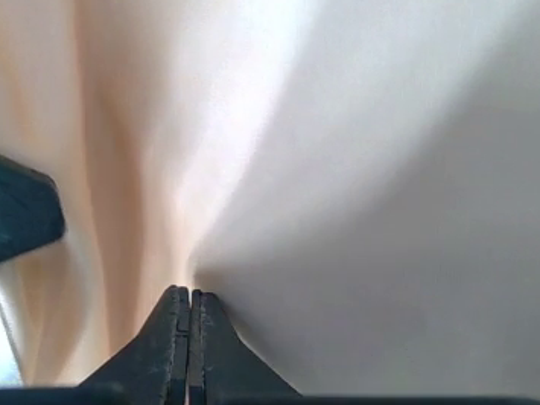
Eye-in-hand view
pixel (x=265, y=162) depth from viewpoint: 0.126 m
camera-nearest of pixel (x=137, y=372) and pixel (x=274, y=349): Pixel (x=137, y=372)
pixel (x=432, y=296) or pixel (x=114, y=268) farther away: Pixel (x=114, y=268)
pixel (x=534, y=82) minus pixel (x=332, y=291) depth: -0.030 m
